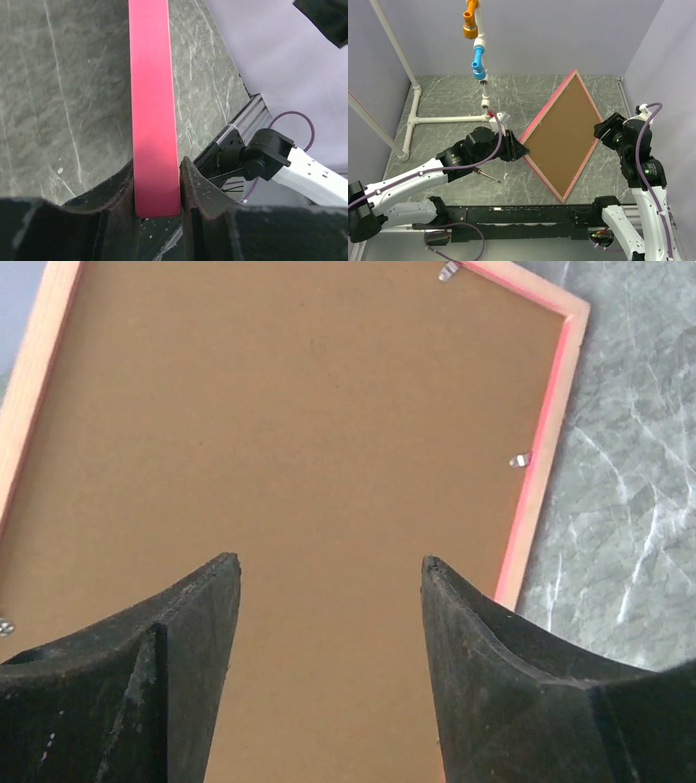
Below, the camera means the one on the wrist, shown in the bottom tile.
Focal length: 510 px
Measured only along the gripper's pointing direction, how far away from the fingertips is the brown board at [310, 397]? Reply in plain English.
=> Only counting the approach direction, the brown board at [310, 397] is forward of the fingertip plane by 6.6 inches.
What side-to-side motion aligns the claw with the brown board at [310, 397]? Reply in plain English.
=> The TCP must translate sideways to align with the brown board at [310, 397], by 0.7 inches left.
